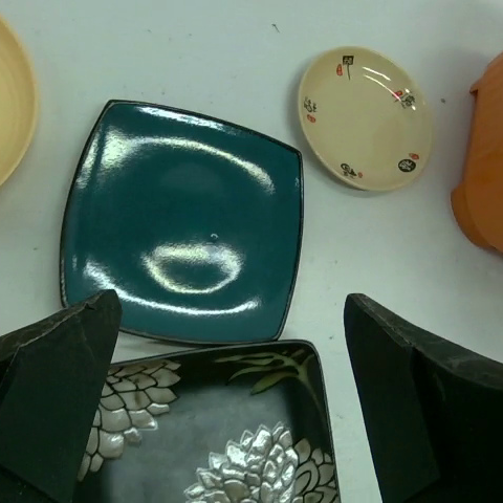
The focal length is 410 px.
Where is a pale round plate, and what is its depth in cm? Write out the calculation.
Location: (365, 117)
Edges: (332, 51), (400, 187)
Span in pixels = sqrt((400 - 332)**2 + (187 - 51)**2) = 152 px
Physical span ~ 15.1 cm
Distance from the camera = focal length * physical span / span in pixels = 410 * 15.1 / 152 = 40.7 cm
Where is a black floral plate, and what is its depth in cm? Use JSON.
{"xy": [225, 424], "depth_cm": 31.7}
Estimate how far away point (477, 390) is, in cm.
6.4
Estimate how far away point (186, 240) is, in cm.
32.6
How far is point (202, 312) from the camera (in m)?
0.317
